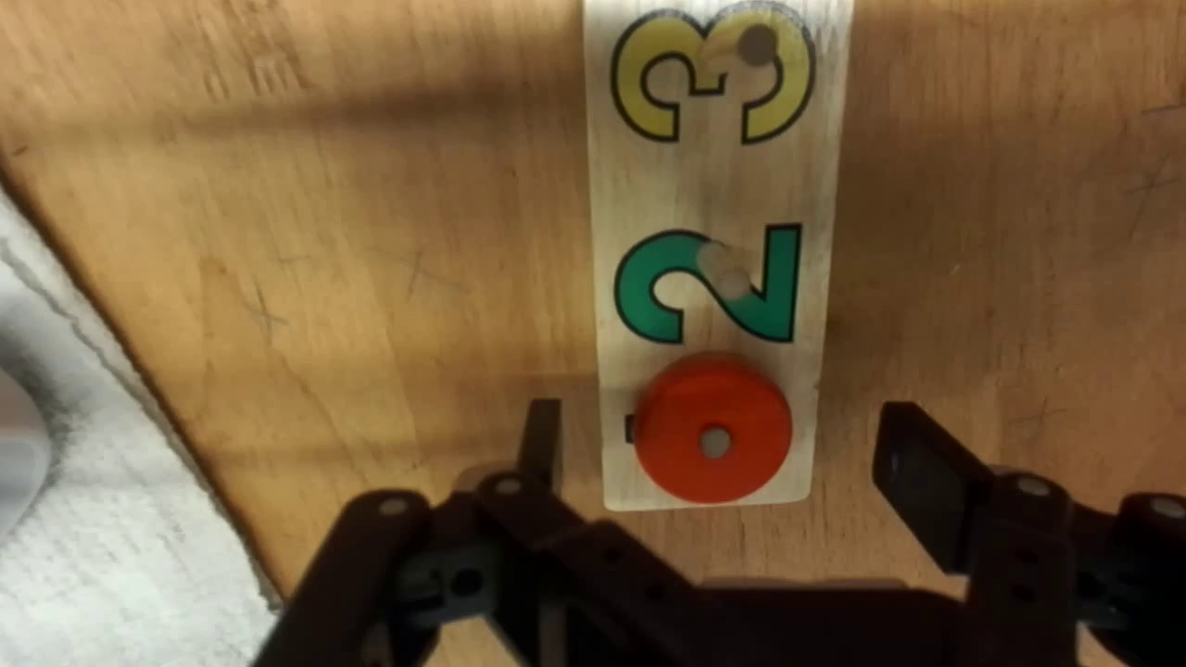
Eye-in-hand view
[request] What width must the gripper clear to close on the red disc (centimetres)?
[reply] 3.7cm
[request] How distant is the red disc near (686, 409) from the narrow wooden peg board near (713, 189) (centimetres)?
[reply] 5.1cm
